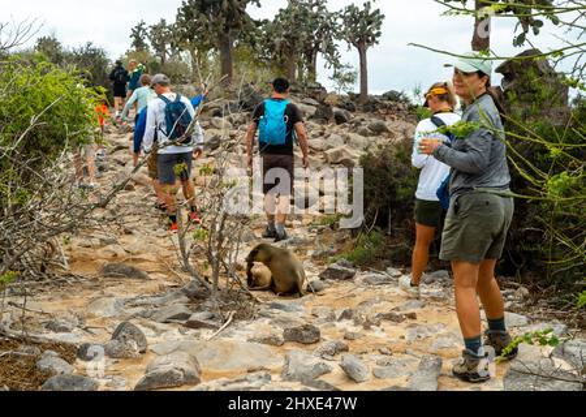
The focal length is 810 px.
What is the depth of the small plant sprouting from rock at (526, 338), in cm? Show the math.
Edges: (497, 356), (560, 338)
Real span ≈ 25.5 cm
Span in pixels = √((560 − 497)² + (356 − 338)²) = 66 px
Distance from the camera = focal length × real span ÷ span in pixels = 810 × 25.5 ÷ 66 = 313.0 cm
